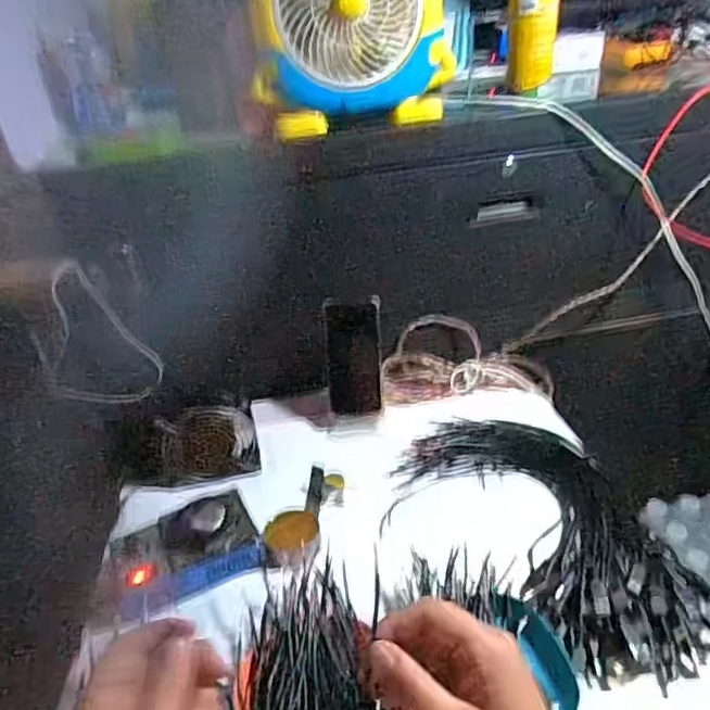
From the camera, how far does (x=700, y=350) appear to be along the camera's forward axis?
100.2 centimetres

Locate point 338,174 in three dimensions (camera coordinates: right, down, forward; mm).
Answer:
(-23, -250, 842)

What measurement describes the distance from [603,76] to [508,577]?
94.7 cm

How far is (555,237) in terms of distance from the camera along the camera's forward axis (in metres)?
0.891

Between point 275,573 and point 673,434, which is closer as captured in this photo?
point 275,573

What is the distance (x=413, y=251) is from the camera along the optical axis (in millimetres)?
892

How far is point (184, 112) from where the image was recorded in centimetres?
84.8

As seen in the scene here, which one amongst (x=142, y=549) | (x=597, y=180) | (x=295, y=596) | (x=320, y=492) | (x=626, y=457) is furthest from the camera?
(x=626, y=457)

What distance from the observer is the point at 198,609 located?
0.611 meters

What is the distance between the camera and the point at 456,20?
0.876 metres

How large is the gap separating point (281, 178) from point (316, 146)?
65mm

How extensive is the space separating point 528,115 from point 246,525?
63.2 centimetres

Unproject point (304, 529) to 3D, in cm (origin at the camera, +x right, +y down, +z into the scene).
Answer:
(-5.7, 19.6, 68.4)

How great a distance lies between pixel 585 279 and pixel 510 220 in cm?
15.8

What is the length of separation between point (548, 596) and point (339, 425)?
37.9 centimetres

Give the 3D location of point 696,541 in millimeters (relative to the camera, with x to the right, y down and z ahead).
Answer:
(568, 310, 1012)

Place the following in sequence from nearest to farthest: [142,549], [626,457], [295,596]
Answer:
1. [295,596]
2. [142,549]
3. [626,457]

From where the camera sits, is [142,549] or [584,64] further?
[584,64]

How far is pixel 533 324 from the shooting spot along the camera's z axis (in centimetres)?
94.4

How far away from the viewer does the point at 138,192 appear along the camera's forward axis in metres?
0.821

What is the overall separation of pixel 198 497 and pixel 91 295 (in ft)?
1.048

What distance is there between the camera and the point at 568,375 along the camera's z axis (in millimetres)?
985

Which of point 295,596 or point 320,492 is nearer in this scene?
point 295,596
